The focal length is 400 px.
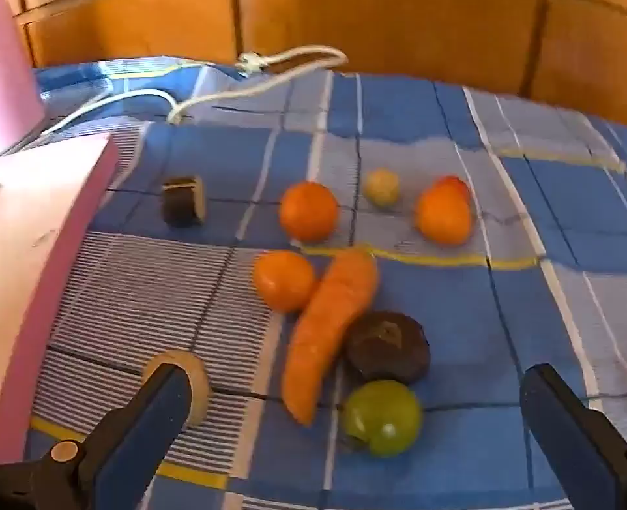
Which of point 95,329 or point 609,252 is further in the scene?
point 609,252

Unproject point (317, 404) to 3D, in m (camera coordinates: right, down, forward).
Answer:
(0.001, 0.070, 0.181)

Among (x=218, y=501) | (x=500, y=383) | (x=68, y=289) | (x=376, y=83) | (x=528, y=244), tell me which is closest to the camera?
(x=218, y=501)

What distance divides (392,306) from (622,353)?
15.0 cm

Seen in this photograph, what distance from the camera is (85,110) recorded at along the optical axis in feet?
1.398

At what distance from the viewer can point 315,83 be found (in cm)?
44.2

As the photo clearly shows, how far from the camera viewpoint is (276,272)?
8.45 inches

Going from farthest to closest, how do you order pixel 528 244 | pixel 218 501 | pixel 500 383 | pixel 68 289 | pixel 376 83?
1. pixel 376 83
2. pixel 528 244
3. pixel 68 289
4. pixel 500 383
5. pixel 218 501

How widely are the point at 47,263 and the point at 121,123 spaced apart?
0.702ft

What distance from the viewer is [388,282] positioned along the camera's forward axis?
0.240 metres

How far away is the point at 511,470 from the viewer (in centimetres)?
14.7

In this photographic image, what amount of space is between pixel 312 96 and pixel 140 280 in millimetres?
287

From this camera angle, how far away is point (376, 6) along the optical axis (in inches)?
16.53

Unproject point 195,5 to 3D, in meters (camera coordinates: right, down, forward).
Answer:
(-0.164, -0.325, 0.439)

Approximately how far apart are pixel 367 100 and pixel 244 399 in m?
0.350

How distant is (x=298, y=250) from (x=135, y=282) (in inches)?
4.33

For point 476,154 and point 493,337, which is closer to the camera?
point 493,337

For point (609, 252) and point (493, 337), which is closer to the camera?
point (493, 337)

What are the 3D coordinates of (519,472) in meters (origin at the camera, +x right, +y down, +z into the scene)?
(0.091, 0.100, 0.145)

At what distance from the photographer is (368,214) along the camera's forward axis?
0.942 ft

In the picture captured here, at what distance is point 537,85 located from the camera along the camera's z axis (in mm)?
452

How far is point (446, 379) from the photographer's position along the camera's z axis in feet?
0.614

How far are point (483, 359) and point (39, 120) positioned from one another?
0.538m
